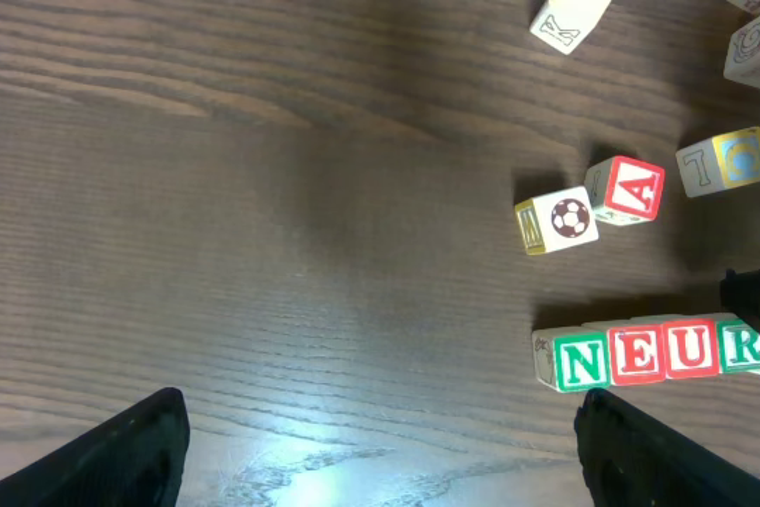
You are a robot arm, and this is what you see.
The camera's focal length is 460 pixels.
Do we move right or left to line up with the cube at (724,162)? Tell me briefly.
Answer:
From what I can see, right.
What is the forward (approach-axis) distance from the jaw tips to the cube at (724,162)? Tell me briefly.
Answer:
Looks like 174 mm.
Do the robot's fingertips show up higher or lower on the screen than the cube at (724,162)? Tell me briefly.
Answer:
In the photo, the robot's fingertips appear lower than the cube at (724,162).
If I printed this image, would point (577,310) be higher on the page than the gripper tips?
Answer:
Yes.
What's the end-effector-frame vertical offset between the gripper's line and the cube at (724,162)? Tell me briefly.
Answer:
Just 8 mm up.
